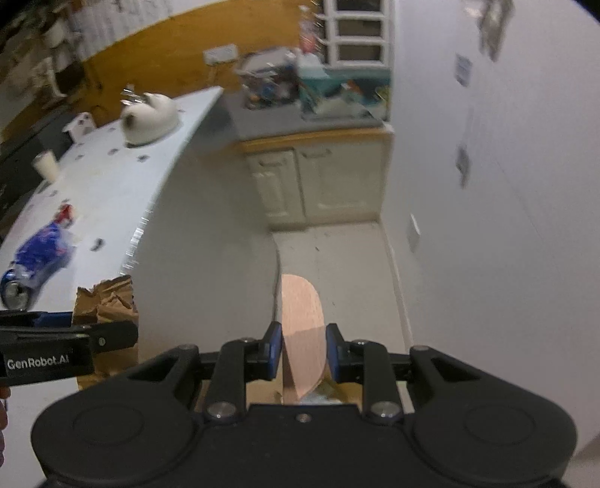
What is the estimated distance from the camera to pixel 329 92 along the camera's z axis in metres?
0.840

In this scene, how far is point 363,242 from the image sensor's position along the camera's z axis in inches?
49.59

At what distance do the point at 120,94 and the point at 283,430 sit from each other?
1874mm

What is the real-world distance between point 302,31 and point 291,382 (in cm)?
120.1

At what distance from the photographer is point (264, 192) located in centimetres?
113.9

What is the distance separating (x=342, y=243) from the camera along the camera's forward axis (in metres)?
1.270

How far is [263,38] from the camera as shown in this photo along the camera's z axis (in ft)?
3.464

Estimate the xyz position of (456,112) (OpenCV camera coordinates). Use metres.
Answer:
(0.302, -0.298, 0.445)

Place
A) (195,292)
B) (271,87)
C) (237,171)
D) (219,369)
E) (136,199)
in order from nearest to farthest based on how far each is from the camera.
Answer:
1. (219,369)
2. (136,199)
3. (195,292)
4. (237,171)
5. (271,87)

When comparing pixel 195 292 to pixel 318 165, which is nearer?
pixel 195 292

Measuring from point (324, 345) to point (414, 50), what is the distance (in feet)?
2.556

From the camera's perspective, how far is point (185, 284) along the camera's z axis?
1.587 feet

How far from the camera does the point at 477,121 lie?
380mm

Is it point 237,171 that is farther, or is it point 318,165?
point 318,165

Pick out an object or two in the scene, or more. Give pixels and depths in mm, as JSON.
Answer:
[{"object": "wooden board", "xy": [302, 322], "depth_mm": 135}]

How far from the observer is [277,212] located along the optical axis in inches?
48.86

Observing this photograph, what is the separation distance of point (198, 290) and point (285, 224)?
32.12 inches

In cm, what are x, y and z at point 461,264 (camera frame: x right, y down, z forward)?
(33.3, 0.9, 53.2)
